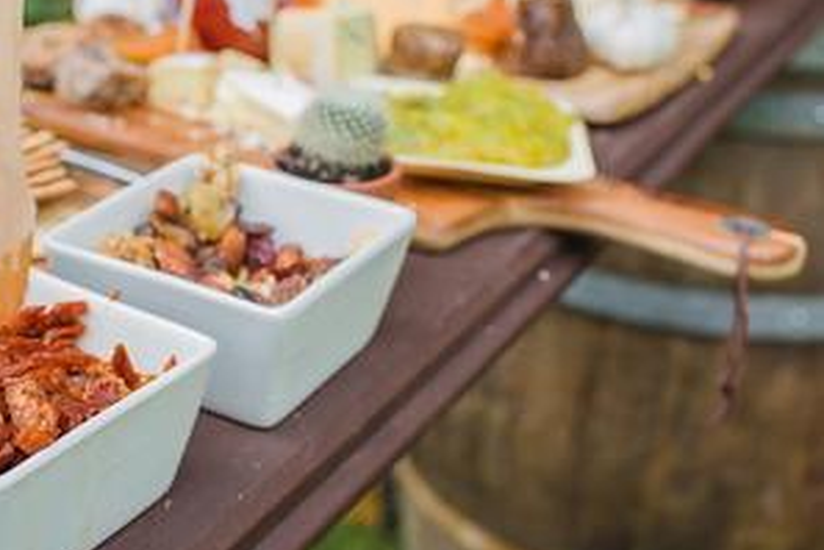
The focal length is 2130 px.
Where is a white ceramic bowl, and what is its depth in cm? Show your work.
Location: (245, 326)
Endpoints: (45, 248), (384, 304)
Size in the image = √((384 - 45)² + (304 - 248)²) = 344 px
Actual size ≈ 12.6 cm
Depth = focal length · actual size / size in the image = 2130 · 12.6 / 344 = 78.0 cm
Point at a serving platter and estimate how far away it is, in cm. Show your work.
Location: (470, 201)
Endpoints: (26, 112), (803, 256)
Size in the image = √((803 - 26)² + (256 - 112)²) = 790 px
Actual size ≈ 35.2 cm
Depth = focal length · actual size / size in the image = 2130 · 35.2 / 790 = 94.9 cm
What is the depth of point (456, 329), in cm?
85.6
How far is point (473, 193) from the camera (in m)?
0.949
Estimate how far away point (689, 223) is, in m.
0.942
